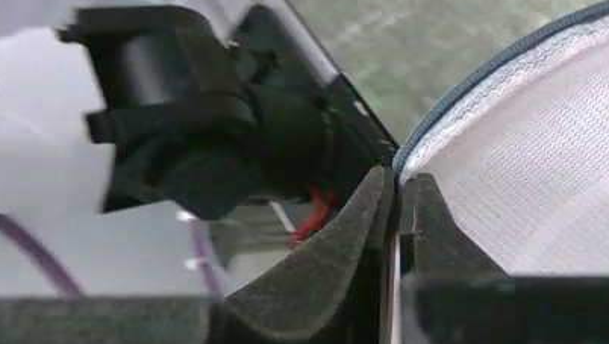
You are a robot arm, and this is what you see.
In the real scene, pixel 238,172 and pixel 588,244 are separated by 7.1 inches, point to point.
Of pixel 588,244 and pixel 238,172, the one nearer the lens is pixel 588,244.
The distance from the camera to pixel 500,202 is 6.1 inches.
In the real scene, pixel 500,202 and pixel 317,265 are separated by 2.9 inches, point to point.
When pixel 543,188 and pixel 317,265 are compared by camera distance, the farther is pixel 543,188.
